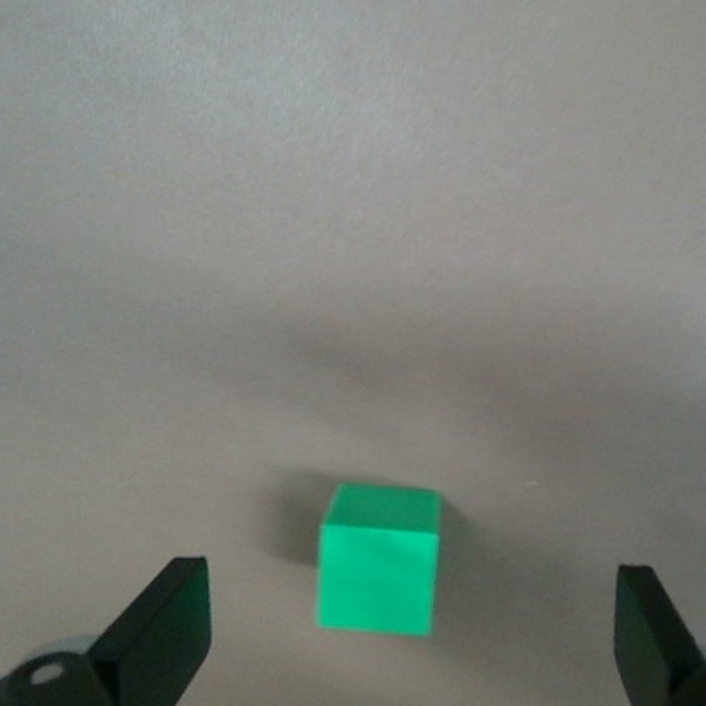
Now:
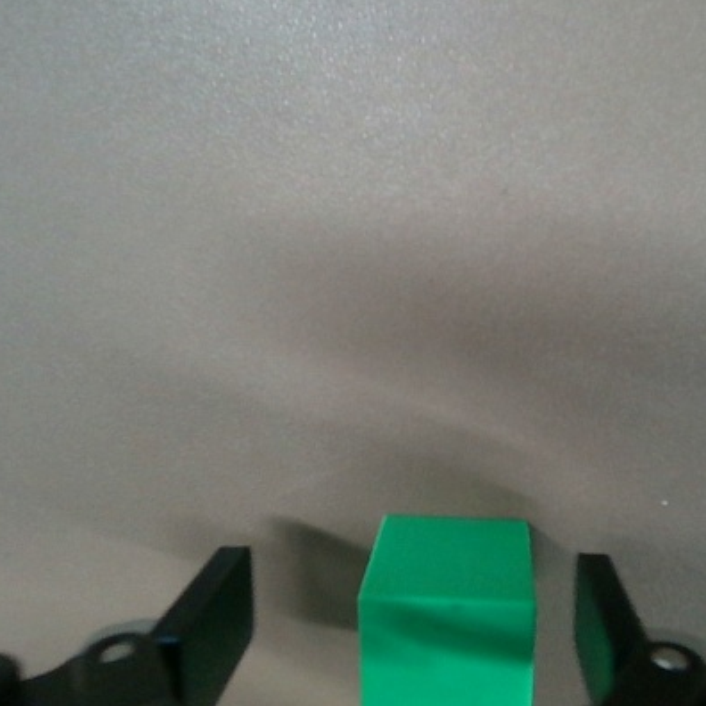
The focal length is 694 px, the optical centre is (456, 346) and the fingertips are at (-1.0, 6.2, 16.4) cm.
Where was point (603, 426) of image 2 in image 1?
[499, 429]
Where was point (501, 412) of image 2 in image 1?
[427, 415]
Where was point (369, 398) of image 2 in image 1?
[326, 401]
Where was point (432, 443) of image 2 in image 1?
[376, 433]
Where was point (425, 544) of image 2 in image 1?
[365, 501]
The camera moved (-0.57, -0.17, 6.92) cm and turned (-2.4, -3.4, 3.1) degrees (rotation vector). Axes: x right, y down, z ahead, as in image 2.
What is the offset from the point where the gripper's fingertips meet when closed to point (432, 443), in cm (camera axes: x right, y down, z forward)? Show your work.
Match in image 1: (376, 433)
Lens distortion: small
With the camera's turn undone = (376, 433) rotated by (2.4, 3.4, -3.1) degrees = (422, 406)
Disparity in y = 406 - 443 = -37 px
Pixels from centre = 406 - 346 = 60 px
Depth = (focal length · move down - pixels from centre · move ahead) / disparity = (694 · (-0.17) - 60 · 6.92) / (-37) = (-117.98 - 415.2) / (-37) = -533.18 / (-37) = 14.4 cm
Right of the camera = (x - centre x) · depth / focal length = (432 - 456) · 14.4 / 694 = -0.5 cm
Down from the camera = (y - centre y) · depth / focal length = (443 - 346) · 14.4 / 694 = 2.0 cm
Offset = (right, down, depth) - fingertips = (-0.5, 2.0, 14.4) - (-1.0, 6.2, 16.4) = (0.5, -4.2, -2.0) cm
Between the fingers? no
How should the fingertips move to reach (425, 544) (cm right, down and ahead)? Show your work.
Match in image 1: (365, 501)
Lens distortion: small
With the camera's turn undone = (365, 501) rotated by (2.4, 3.4, -3.1) degrees = (415, 473)
Disparity in y = 473 - 544 = -71 px
Pixels from centre = 473 - 346 = 127 px
Depth = (focal length · move down - pixels from centre · move ahead) / disparity = (694 · (-0.17) - 127 · 6.92) / (-71) = (-117.98 - 878.84) / (-71) = -996.82 / (-71) = 14.0 cm
Right of the camera = (x - centre x) · depth / focal length = (425 - 456) · 14.0 / 694 = -0.6 cm
Down from the camera = (y - centre y) · depth / focal length = (544 - 346) · 14.0 / 694 = 4.0 cm
Offset = (right, down, depth) - fingertips = (-0.6, 4.0, 14.0) - (-1.0, 6.2, 16.4) = (0.4, -2.2, -2.4) cm
Between the fingers? no
